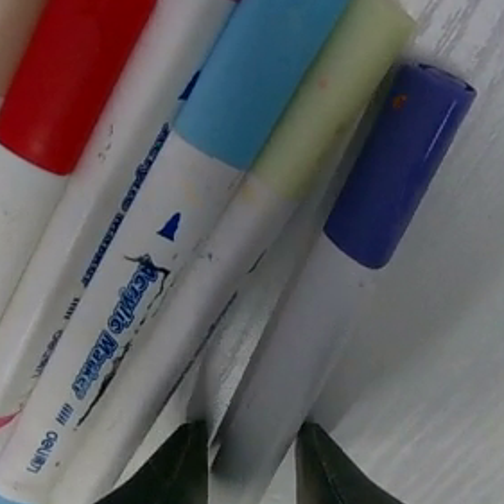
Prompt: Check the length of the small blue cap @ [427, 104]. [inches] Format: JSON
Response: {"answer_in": 1.2}

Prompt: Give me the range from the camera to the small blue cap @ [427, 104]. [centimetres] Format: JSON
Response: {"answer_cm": 10.2}

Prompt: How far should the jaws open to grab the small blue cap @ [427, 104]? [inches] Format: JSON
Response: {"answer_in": 0.4}

